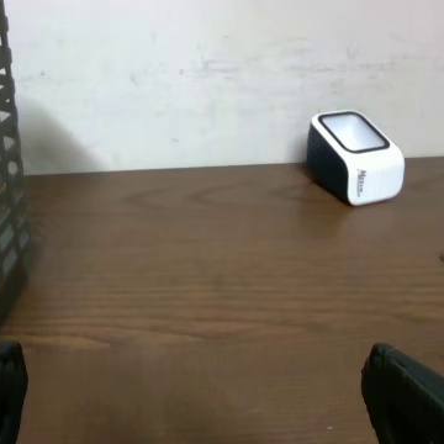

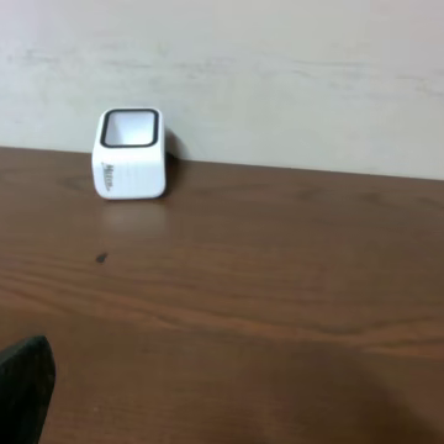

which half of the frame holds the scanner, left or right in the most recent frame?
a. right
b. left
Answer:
b. left
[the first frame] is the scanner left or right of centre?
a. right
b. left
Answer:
a. right
